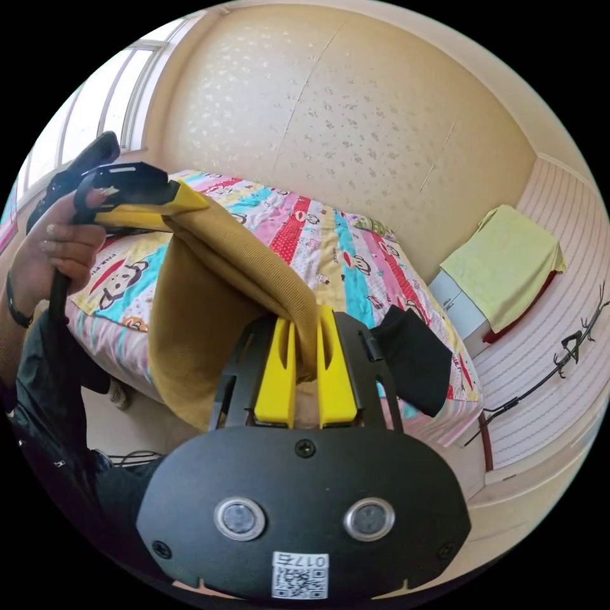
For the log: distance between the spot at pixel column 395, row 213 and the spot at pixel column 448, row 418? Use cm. 173.5 centimeters
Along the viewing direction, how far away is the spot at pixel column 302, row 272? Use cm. 63.4 centimeters
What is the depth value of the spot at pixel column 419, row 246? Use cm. 164.4 centimeters
